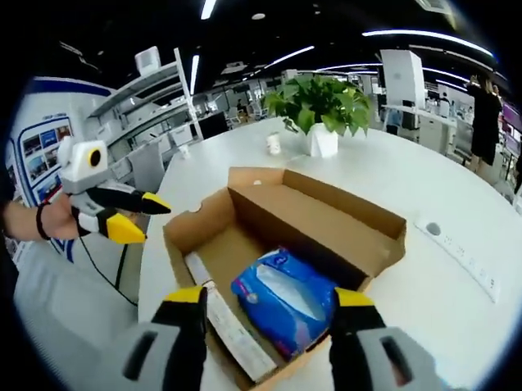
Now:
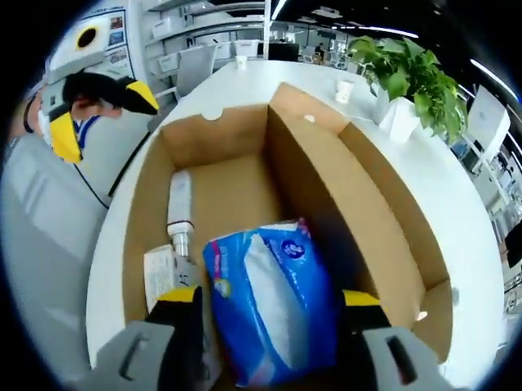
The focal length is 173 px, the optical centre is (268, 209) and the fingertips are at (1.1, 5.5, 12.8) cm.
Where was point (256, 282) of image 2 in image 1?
[270, 285]
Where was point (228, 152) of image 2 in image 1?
[215, 229]
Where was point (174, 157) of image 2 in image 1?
[180, 247]
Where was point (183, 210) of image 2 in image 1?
[205, 274]
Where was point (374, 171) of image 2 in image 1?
[316, 193]
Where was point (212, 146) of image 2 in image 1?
[203, 229]
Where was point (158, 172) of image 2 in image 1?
[177, 258]
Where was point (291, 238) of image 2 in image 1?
[277, 256]
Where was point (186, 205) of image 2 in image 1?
[204, 270]
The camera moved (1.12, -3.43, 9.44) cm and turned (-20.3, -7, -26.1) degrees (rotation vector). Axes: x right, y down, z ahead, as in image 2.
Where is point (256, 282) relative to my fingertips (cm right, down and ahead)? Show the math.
In image 1: (270, 285)
Lens distortion: small
With the camera's turn undone = (270, 285) rotated by (20.3, 7, 26.1) degrees = (272, 220)
Disparity in y = 220 − 282 = -62 px
Pixels from centre = 220 − 209 = 11 px
Depth = (focal length × move down − pixels from centre × move ahead) / disparity = (173 × (-3.43) − 11 × 9.44) / (-62) = (-593.39 − 103.84) / (-62) = -697.23 / (-62) = 11.2 cm
Right of the camera ≈ -0.8 cm
Down from the camera ≈ 5.1 cm
Offset = (right, down, depth) − fingertips = (-0.8, 5.1, 11.2) − (1.1, 5.5, 12.8) = (-1.9, -0.4, -1.6) cm
Between the fingers? yes
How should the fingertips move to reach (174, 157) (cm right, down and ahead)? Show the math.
In image 1: (180, 247)
Lens distortion: large, but it has little effect on this depth
With the camera's turn undone = (180, 247) rotated by (20.3, 7, 26.1) degrees = (209, 150)
Disparity in x = 209 − 174 = 35 px
Pixels from centre = 209 − 268 = -59 px
Depth = (focal length × move right − pixels from centre × move ahead) / disparity = (173 × 1.12 − (-59) × 9.44) / 35 = (193.76 − (-556.96)) / 35 = 750.72 / 35 = 21.4 cm
Right of the camera ≈ -13.4 cm
Down from the camera ≈ -7.4 cm
Offset = (right, down, depth) − fingertips = (-13.4, -7.4, 21.4) − (1.1, 5.5, 12.8) = (-14.5, -12.9, 8.6) cm
Between the fingers? no
